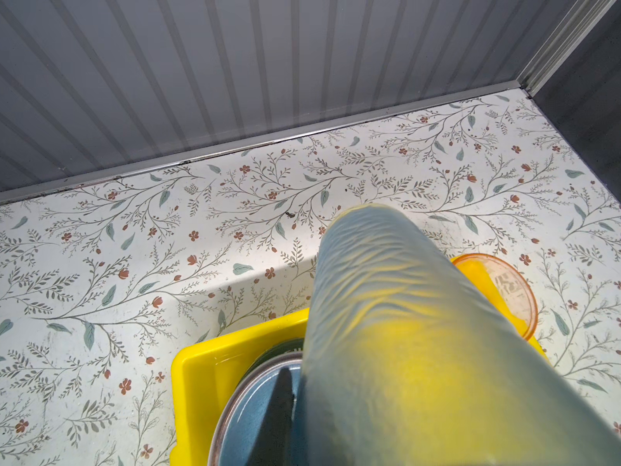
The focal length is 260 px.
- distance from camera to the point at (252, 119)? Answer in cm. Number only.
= 50.3
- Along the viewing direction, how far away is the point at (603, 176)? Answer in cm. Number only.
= 54.3
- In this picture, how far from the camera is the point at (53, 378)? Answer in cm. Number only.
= 33.4
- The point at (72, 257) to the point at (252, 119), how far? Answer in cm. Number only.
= 37.6
